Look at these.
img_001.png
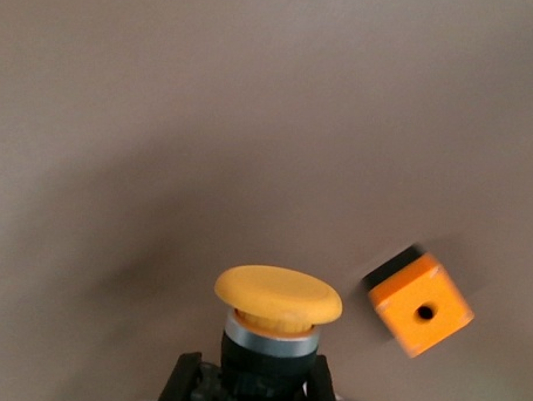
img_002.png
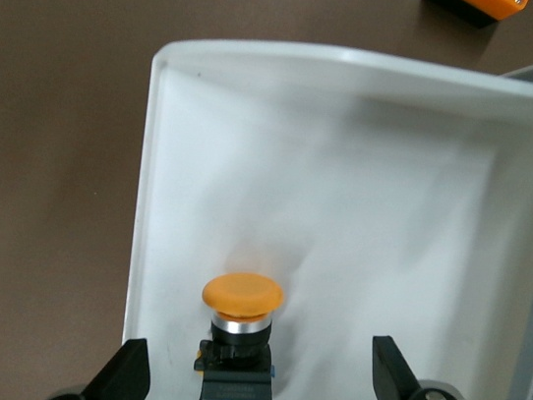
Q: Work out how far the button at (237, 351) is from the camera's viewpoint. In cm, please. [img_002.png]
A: 17.3 centimetres
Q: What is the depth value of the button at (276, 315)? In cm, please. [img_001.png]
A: 12.9 centimetres
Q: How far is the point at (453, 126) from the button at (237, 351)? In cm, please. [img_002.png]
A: 15.4 centimetres
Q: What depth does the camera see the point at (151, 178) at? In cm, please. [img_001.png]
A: 46.5 centimetres
